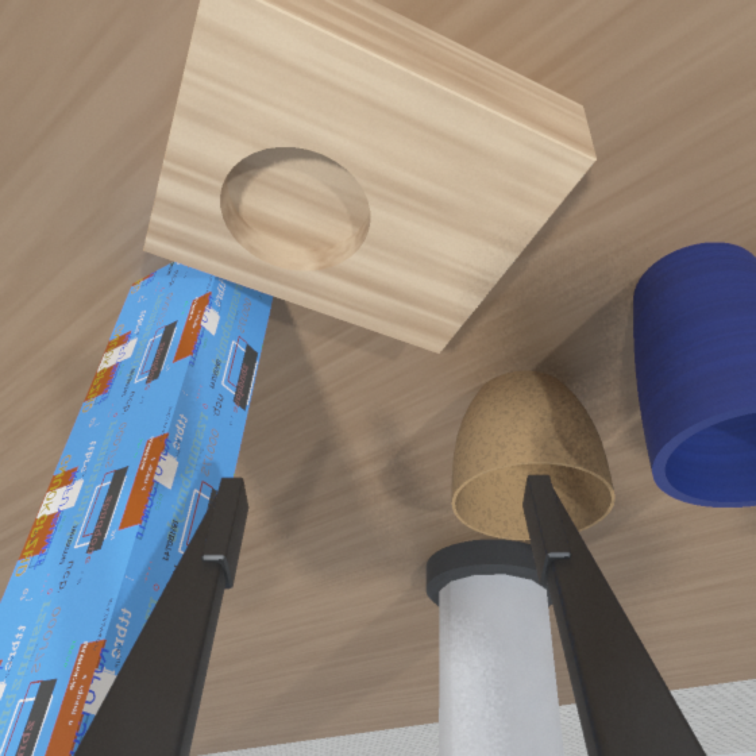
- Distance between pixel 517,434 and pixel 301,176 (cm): 13 cm
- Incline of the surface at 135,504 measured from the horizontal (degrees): 90 degrees
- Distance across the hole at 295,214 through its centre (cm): 5 cm
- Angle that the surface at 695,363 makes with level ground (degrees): 87 degrees
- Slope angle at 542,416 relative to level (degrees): 83 degrees
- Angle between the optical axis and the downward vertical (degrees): 51 degrees
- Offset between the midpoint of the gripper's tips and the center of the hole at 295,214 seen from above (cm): 3 cm
